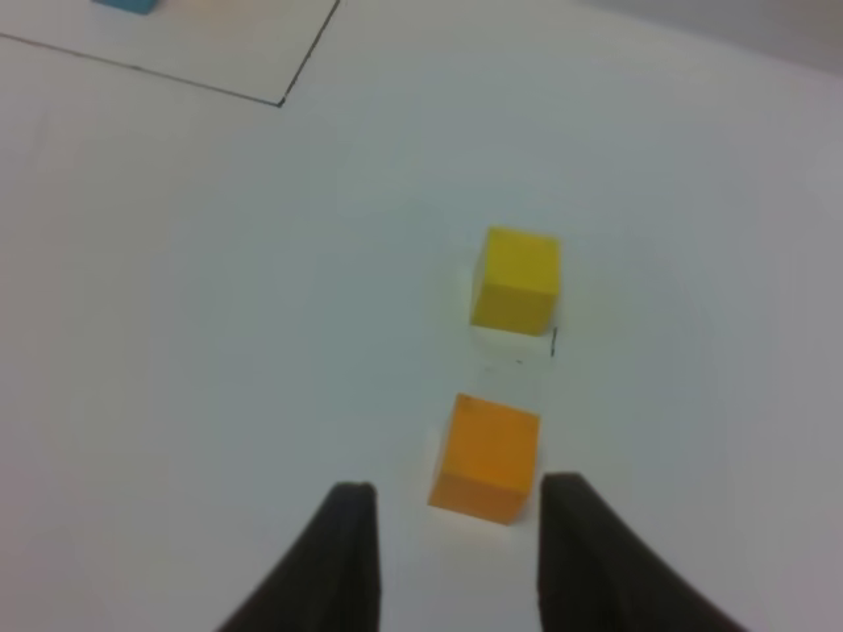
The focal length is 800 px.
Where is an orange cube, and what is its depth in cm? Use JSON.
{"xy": [486, 456], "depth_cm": 35.5}
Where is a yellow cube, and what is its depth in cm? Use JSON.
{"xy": [516, 277], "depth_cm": 41.8}
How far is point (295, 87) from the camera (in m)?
0.543
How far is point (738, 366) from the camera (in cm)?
46.1
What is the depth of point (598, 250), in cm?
49.9
